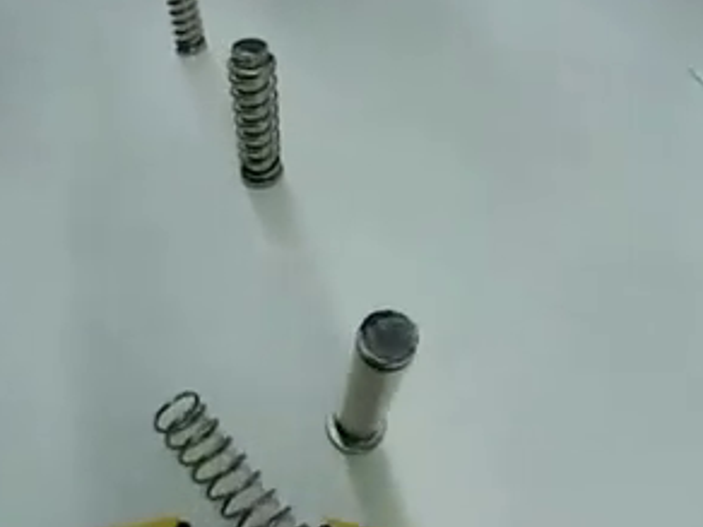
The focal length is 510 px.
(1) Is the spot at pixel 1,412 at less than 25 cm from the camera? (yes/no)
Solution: Yes
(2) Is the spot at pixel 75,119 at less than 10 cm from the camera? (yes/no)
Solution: No
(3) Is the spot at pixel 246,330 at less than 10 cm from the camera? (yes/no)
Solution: No
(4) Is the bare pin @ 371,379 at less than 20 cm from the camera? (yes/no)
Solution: Yes
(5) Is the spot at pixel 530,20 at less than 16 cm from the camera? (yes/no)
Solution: No
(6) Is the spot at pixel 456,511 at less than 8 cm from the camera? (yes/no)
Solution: No
